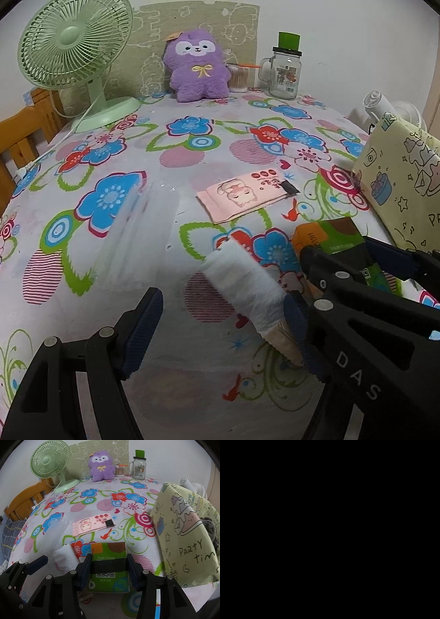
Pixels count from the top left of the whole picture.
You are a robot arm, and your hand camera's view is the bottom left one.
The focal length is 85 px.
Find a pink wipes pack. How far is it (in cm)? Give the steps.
Position in the image: (93, 524)
Opposite edges: (72, 529), (111, 518)
Size in the image = sqrt((111 - 72)**2 + (529 - 518)**2) = 41 px
True size ~ 9.1 cm
Depth = focal length * true size / size in the image = 85 * 9.1 / 41 = 18.9 cm
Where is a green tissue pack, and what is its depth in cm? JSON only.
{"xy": [108, 557], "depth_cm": 11.0}
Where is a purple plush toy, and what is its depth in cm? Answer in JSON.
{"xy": [102, 466], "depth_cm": 33.2}
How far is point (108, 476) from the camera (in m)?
0.37
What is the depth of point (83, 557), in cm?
14.0
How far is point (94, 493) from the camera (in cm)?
28.7
